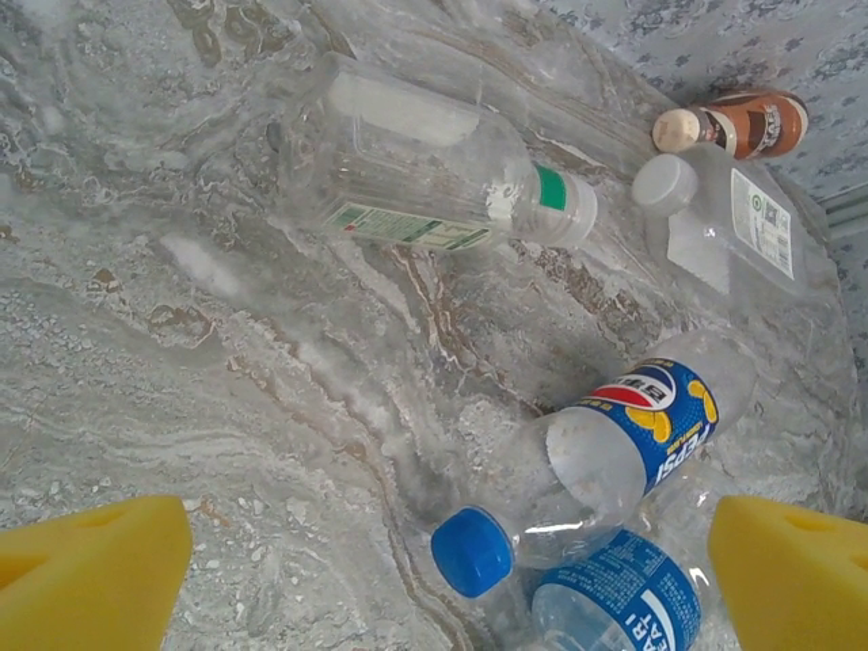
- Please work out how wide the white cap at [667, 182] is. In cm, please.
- The physical width of the white cap at [667, 182] comes out to 4.1 centimetres.
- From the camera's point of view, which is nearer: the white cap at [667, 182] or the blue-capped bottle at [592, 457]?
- Comparing how far the white cap at [667, 182] and the blue-capped bottle at [592, 457] are from the camera, the nearer is the blue-capped bottle.
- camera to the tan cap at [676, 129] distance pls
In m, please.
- From the viewpoint of this photo, the tan cap at [676, 129] is 0.412 metres away.
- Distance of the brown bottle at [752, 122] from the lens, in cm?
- The distance from the camera to the brown bottle at [752, 122] is 43.3 centimetres.
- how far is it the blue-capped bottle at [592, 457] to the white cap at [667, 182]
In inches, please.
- The blue-capped bottle at [592, 457] and the white cap at [667, 182] are 8.6 inches apart.
